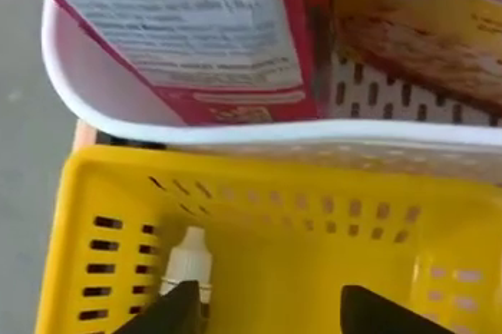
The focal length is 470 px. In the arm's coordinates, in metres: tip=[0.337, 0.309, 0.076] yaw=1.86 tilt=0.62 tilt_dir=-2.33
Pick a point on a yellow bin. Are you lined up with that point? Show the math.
Yellow bin: at (284, 288)
Going straight down, the gripper lands at: (310, 302)
Offset right in the image ≈ -0.009 m
Offset up in the image ≈ 0.005 m
Image right, in the arm's axes = (cos(yaw), sin(yaw)) = (cos(1.86), sin(1.86)) = (-0.285, 0.958)
Image up, in the arm's axes = (-sin(yaw), cos(yaw)) = (-0.958, -0.285)
Move = offset right × image right + offset up × image up = -0.009 × (-0.285, 0.958) + 0.005 × (-0.958, -0.285) = (-0.002, -0.010) m
Target = tip + move = (0.337, 0.309) + (-0.002, -0.010) = (0.335, 0.299) m
Length of the move = √((-0.002)² + (-0.010)²) = 0.010 m
Lined up (within 0.02 m)? 0.010 < 0.02, so yes
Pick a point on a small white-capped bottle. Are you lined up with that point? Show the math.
Small white-capped bottle: at (187, 263)
Going straight down, the gripper lands at: (310, 302)
Offset right in the image ≈ -0.039 m
Offset up in the image ≈ 0.013 m
Image right, in the arm's axes = (cos(yaw), sin(yaw)) = (cos(1.86), sin(1.86)) = (-0.285, 0.958)
Image up, in the arm's axes = (-sin(yaw), cos(yaw)) = (-0.958, -0.285)
Move = offset right × image right + offset up × image up = -0.039 × (-0.285, 0.958) + 0.013 × (-0.958, -0.285) = (-0.001, -0.041) m
Target = tip + move = (0.337, 0.309) + (-0.001, -0.041) = (0.336, 0.268) m
Length of the move = √((-0.001)² + (-0.041)²) = 0.041 m
Lined up (within 0.02 m)? 0.041 ≥ 0.02, so no
